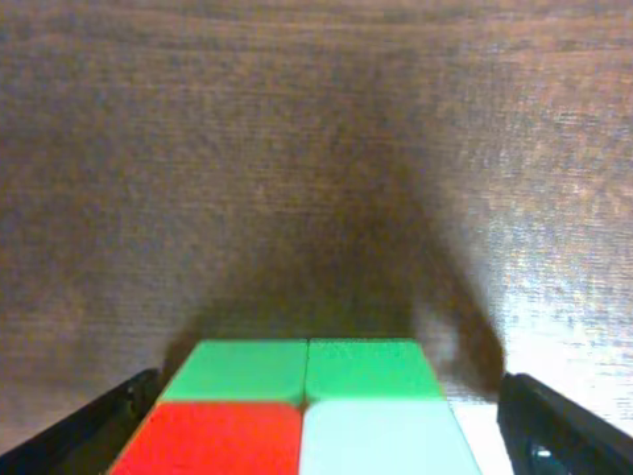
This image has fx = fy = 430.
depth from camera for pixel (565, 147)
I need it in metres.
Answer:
0.087 m
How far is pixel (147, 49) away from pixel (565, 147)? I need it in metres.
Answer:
0.088 m
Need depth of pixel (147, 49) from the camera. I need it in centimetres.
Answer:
8.6 cm
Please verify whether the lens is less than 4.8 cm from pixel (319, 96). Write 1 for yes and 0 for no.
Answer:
0
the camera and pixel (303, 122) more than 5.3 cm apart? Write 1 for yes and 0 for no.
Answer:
1
